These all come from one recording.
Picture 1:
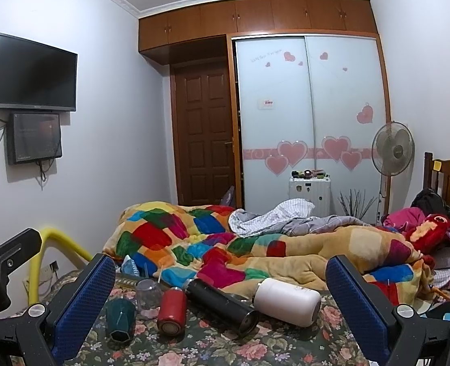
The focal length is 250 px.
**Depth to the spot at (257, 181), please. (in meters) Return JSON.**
{"answer_m": 2.40}

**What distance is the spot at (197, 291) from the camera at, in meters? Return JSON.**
{"answer_m": 0.54}

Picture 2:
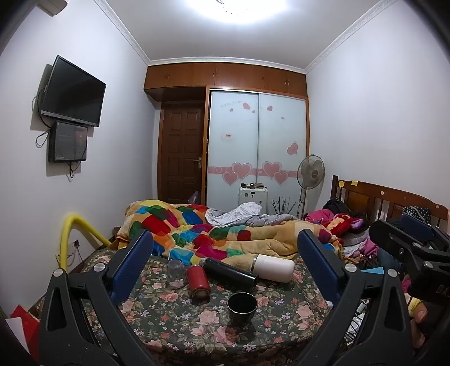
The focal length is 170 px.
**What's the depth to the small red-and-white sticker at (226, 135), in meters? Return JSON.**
{"answer_m": 2.35}

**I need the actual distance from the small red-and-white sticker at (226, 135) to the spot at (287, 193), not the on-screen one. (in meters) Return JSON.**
{"answer_m": 1.21}

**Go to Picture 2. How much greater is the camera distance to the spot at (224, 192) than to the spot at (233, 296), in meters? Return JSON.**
{"answer_m": 2.08}

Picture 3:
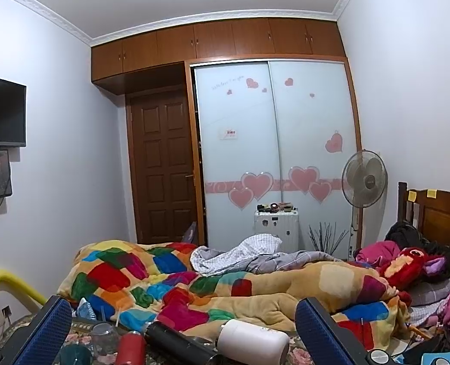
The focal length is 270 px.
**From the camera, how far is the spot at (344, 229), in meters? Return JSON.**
{"answer_m": 2.27}

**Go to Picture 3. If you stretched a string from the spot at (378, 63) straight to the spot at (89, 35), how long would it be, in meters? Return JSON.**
{"answer_m": 2.65}

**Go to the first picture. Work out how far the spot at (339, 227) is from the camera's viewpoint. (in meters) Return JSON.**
{"answer_m": 0.96}

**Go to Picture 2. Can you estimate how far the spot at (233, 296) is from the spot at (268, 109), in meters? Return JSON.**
{"answer_m": 2.42}

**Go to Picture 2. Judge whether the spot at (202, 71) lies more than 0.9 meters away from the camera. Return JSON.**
{"answer": true}

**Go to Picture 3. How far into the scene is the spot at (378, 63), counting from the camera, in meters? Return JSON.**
{"answer_m": 1.65}

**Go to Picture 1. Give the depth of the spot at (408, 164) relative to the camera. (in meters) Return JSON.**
{"answer_m": 1.61}

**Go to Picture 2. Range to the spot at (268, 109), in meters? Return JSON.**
{"answer_m": 2.30}

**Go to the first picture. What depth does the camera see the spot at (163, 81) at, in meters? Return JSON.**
{"answer_m": 3.02}

